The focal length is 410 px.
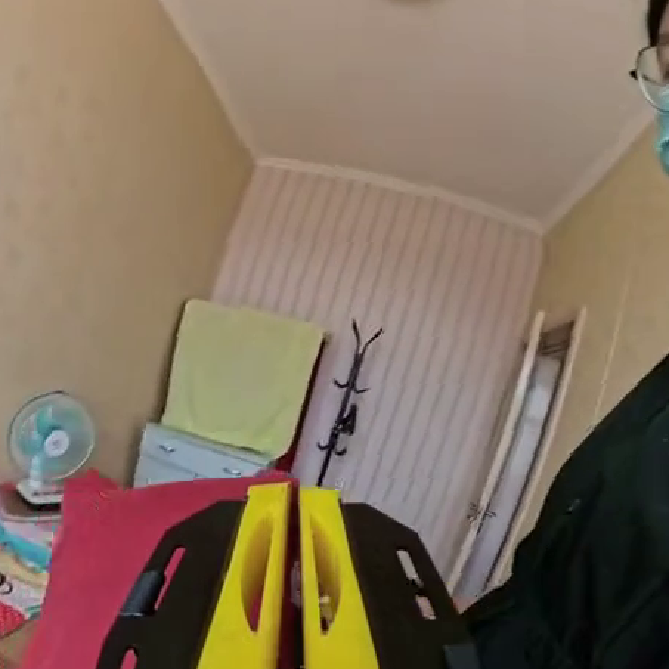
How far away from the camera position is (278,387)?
2.416m

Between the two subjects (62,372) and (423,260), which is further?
(423,260)

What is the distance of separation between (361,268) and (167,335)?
4.253 feet

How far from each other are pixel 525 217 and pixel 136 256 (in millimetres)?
2472

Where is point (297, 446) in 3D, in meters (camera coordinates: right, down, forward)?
(-0.227, 0.686, 2.517)

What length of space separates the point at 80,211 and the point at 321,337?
143.1 centimetres

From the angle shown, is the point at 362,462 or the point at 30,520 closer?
the point at 30,520

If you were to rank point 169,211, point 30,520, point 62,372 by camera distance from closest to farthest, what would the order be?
point 30,520 → point 62,372 → point 169,211

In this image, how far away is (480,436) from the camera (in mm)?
2464

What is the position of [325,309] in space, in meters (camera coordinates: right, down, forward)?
(-0.055, -0.164, 2.758)

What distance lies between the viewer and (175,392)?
2.459 meters

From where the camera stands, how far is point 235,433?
2369 mm

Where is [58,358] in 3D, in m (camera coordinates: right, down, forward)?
(-1.176, 0.020, 1.581)

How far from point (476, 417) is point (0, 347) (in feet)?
8.148

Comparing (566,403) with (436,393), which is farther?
(436,393)

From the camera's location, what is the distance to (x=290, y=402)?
239.6 cm

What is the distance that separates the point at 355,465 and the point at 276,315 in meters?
1.032

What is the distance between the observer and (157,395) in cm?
245.8

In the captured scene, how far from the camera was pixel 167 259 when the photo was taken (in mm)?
2318

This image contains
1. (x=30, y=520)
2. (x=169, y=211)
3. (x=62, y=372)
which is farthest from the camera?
(x=169, y=211)

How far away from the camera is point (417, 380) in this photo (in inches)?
101.33

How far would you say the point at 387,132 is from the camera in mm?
2566

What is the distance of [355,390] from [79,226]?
5.768ft
